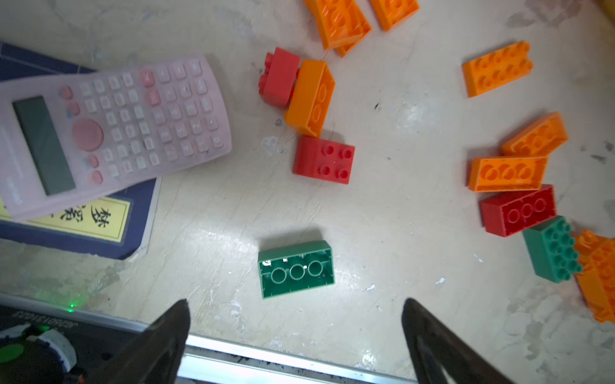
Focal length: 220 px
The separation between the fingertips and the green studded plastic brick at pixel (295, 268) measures 9.9 centimeters.
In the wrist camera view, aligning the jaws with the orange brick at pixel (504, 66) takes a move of 20.8 centimeters to the right and 9.1 centimeters up.
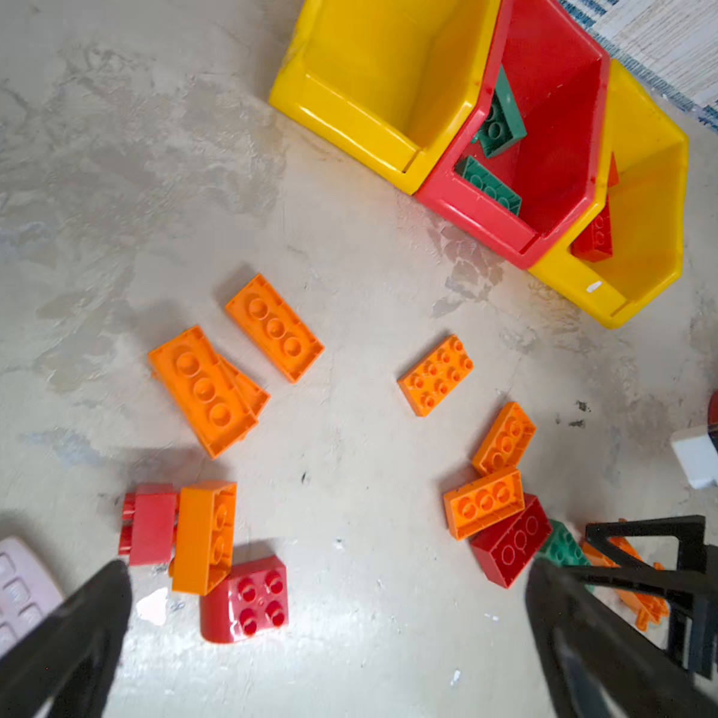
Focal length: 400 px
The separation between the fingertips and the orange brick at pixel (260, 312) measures 18.6 centimeters.
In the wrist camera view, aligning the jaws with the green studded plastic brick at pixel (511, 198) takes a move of 16.4 centimeters to the right and 4.0 centimeters up.
